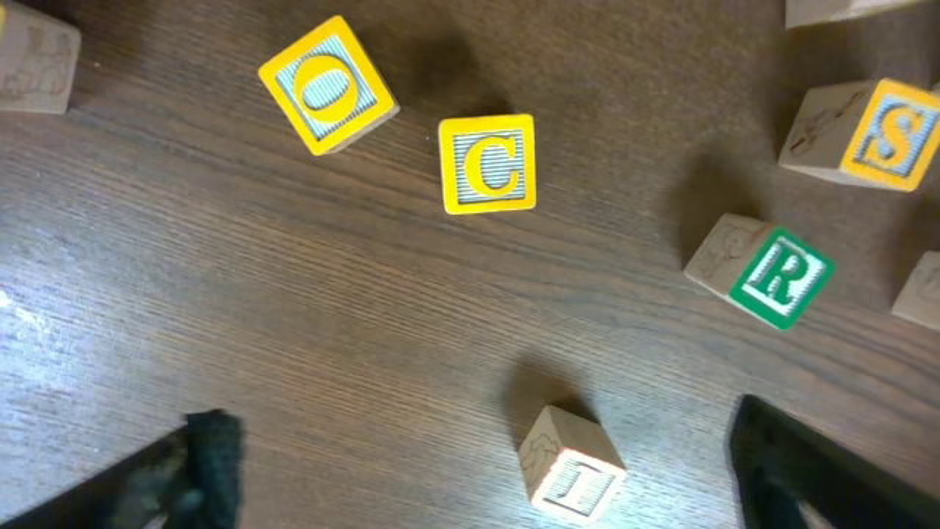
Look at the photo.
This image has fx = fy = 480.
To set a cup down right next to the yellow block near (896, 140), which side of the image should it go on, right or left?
right
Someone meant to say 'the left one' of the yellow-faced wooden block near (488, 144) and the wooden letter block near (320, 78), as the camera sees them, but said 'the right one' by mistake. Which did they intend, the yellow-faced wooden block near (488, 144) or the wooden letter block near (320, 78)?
the wooden letter block
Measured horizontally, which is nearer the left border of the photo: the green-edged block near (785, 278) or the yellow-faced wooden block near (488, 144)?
the yellow-faced wooden block
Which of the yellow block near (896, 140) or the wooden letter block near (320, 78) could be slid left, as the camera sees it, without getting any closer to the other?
the wooden letter block
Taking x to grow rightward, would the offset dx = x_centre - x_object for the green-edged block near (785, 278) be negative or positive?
negative
